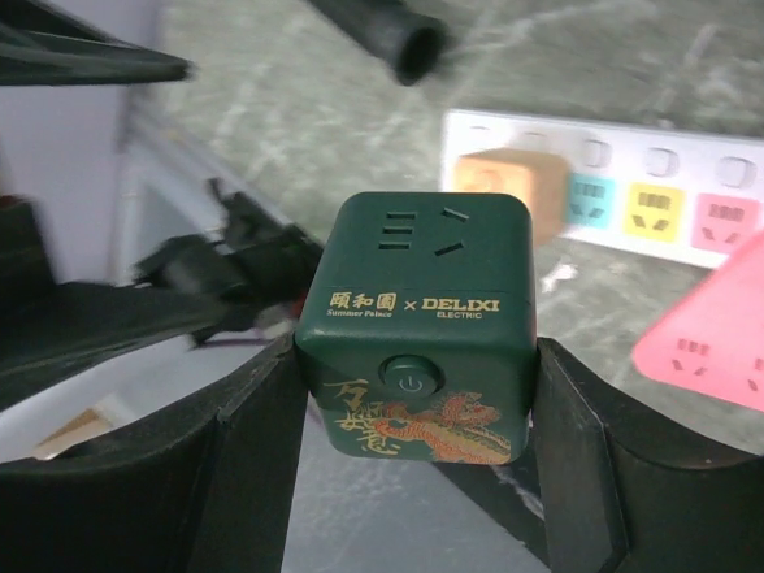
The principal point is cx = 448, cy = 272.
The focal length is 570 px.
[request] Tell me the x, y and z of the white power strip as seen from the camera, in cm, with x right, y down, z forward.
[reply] [13.9, -4.9, 34.1]
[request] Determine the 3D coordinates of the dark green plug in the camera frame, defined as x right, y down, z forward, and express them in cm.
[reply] [-0.7, 1.3, 12.5]
